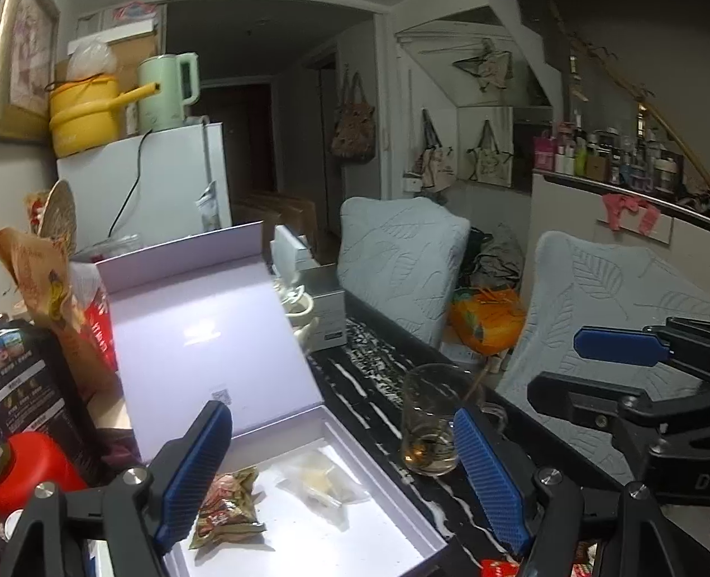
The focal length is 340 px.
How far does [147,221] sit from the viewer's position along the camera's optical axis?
0.834 meters

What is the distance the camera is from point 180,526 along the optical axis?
2.35 inches

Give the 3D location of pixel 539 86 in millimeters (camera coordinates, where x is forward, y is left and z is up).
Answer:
(1455, -1021, 1129)

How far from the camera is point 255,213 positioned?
1.215 m

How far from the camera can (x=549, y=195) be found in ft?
4.881

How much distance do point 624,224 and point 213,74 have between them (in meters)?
3.634

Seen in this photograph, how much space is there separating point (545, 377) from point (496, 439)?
0.048m

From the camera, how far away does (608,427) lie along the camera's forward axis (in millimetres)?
90

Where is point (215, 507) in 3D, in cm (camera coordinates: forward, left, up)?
(26.1, 13.3, -20.9)

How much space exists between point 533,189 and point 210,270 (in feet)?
5.468

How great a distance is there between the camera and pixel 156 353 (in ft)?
1.129

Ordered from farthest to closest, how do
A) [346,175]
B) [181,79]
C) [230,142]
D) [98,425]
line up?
[230,142] → [346,175] → [181,79] → [98,425]

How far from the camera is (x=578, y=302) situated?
56.0 cm

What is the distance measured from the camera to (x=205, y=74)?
9.043 feet

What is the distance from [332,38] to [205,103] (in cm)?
170.6

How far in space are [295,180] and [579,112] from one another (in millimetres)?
2828

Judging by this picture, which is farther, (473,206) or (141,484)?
(473,206)

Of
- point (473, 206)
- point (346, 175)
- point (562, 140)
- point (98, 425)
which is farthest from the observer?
point (346, 175)

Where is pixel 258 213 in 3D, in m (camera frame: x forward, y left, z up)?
(1.184, 0.345, 0.274)

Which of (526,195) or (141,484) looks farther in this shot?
(526,195)

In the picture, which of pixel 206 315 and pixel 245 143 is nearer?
pixel 206 315

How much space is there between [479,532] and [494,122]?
2669 mm

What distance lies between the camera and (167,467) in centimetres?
7.0
